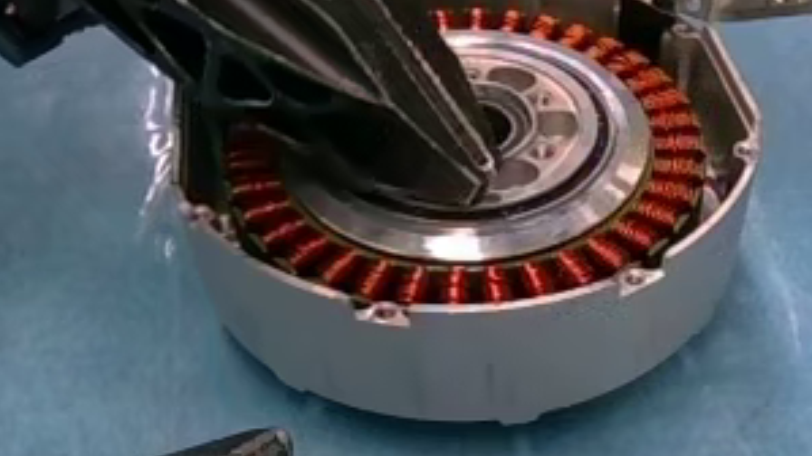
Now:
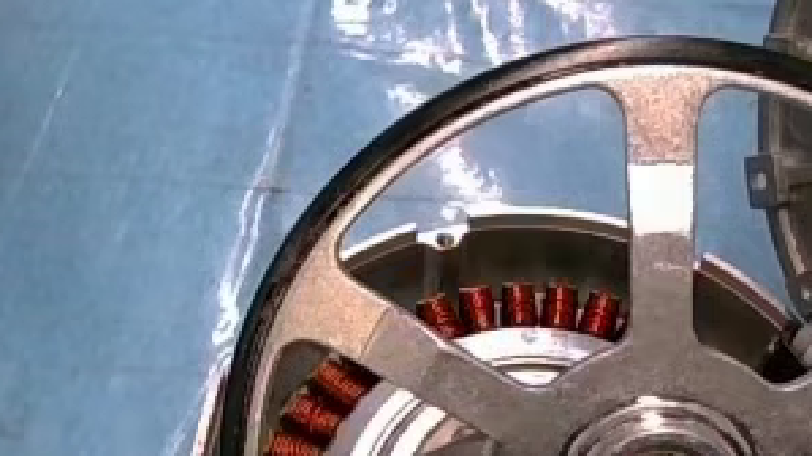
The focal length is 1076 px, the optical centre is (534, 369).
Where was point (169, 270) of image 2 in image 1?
[103, 115]
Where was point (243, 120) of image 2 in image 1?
hidden
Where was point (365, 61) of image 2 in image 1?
out of view
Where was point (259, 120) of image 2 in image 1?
hidden
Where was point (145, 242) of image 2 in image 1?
[76, 102]
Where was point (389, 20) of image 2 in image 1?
out of view
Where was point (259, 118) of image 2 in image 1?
hidden
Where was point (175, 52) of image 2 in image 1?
out of view
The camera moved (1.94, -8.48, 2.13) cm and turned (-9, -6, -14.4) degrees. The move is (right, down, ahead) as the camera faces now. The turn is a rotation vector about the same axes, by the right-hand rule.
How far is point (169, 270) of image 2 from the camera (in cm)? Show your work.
Same point in image 1: (103, 115)
Lens distortion: small
With the camera's turn undone = (103, 115) rotated by (9, 6, 14.4) degrees = (306, -149)
Shift in y = -149 - 270 = -419 px
Pixels from centre = -149 - 369 = -518 px
Depth = (focal length * move down - pixels from centre * move ahead) / shift = (1076 * (-8.48) - (-518) * 2.13) / (-419) = (-9124.48 - (-1103.34)) / (-419) = -8021.14 / (-419) = 19.1 cm
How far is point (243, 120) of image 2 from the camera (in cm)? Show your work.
Same point in image 1: hidden, so can't triangulate
Estimated depth ~ 20.9 cm
